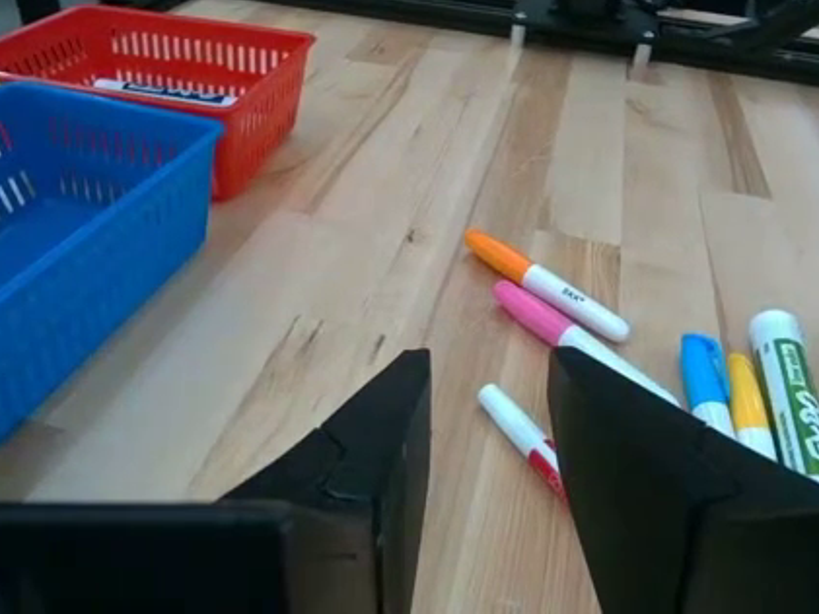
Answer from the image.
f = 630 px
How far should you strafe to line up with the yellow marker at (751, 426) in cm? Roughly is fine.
10 centimeters right.
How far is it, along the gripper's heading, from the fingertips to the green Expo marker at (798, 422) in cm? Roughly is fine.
9 centimeters.
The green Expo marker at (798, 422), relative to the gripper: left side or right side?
Right.
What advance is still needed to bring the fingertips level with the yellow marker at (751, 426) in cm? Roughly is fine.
9 centimeters.
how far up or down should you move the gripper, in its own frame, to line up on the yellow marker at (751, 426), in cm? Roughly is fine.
7 centimeters down.
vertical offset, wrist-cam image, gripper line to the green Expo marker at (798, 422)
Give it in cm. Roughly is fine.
7 centimeters down.
